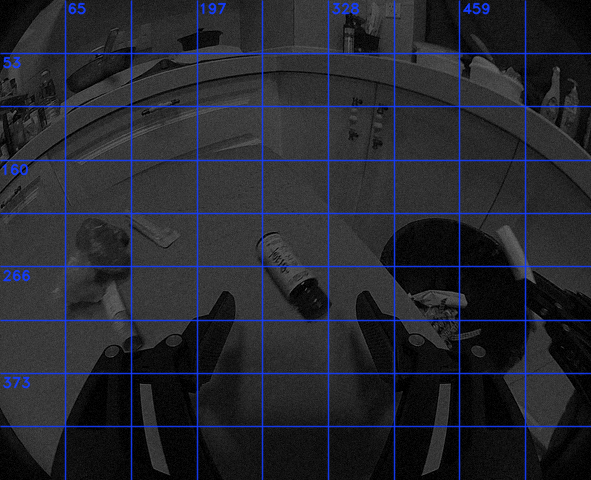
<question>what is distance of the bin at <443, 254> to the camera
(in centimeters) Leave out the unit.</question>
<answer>35.8</answer>
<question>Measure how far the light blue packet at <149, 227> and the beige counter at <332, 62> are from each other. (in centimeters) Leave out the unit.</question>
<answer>55.8</answer>
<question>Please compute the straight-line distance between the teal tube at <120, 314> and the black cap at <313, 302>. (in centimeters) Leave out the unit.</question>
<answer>14.7</answer>
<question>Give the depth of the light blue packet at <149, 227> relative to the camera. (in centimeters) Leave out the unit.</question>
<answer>19.6</answer>
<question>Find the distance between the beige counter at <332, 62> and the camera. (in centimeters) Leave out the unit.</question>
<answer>44.8</answer>
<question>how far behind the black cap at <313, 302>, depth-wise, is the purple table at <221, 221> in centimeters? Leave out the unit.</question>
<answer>7.8</answer>
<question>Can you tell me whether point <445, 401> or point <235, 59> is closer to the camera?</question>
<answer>point <445, 401></answer>
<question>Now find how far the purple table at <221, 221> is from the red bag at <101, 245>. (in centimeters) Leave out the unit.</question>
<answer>12.3</answer>
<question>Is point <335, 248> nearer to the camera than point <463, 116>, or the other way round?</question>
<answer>point <335, 248></answer>
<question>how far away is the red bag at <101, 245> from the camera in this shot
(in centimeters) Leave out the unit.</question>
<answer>14.5</answer>
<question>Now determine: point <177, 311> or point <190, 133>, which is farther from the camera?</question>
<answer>point <190, 133></answer>
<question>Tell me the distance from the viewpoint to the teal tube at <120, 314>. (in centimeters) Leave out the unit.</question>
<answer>12.8</answer>
